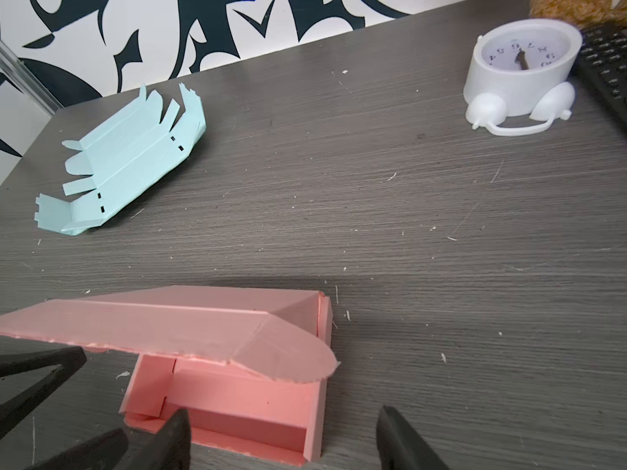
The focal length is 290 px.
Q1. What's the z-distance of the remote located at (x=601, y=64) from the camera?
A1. 25.6 centimeters, roughly.

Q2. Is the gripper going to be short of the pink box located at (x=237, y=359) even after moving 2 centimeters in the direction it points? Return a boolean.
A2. False

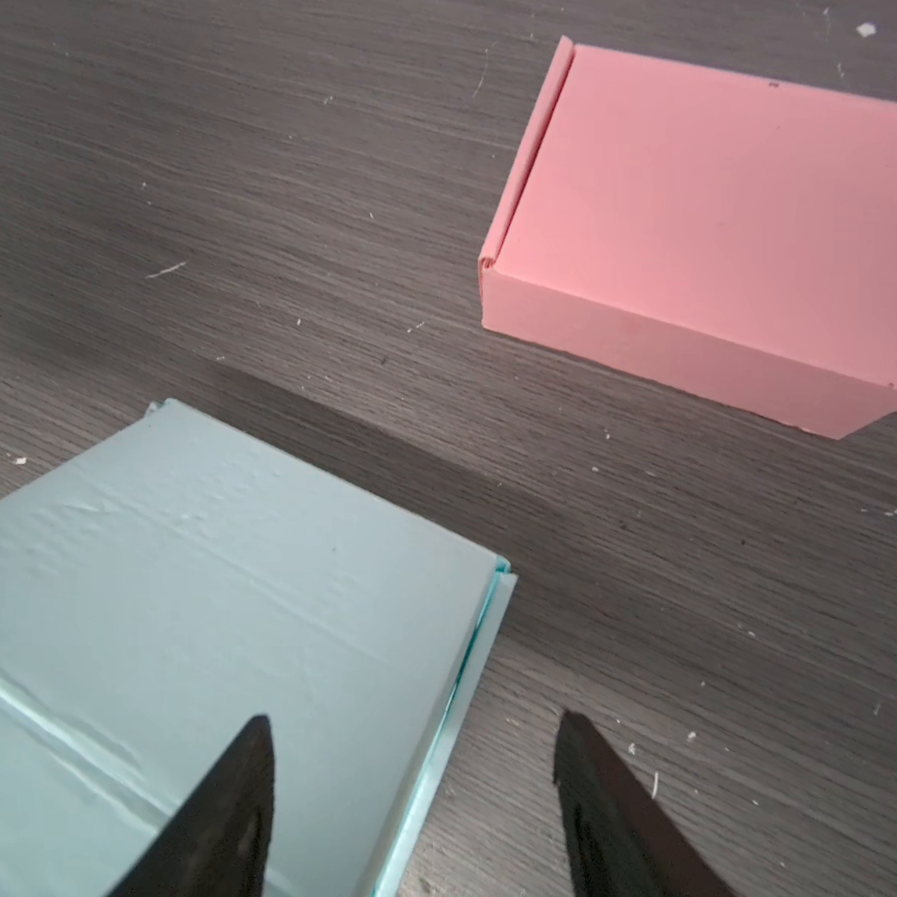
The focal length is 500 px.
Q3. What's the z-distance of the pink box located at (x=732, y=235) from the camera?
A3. 17.9 centimeters, roughly.

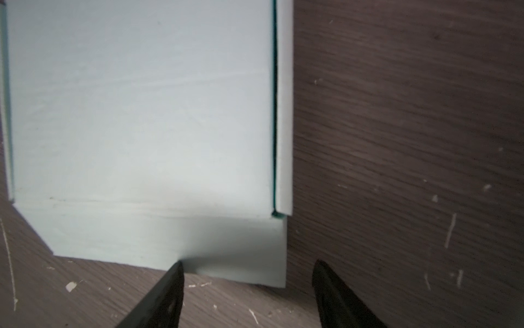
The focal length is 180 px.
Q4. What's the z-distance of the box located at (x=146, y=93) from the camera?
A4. 7.1 centimeters, roughly.

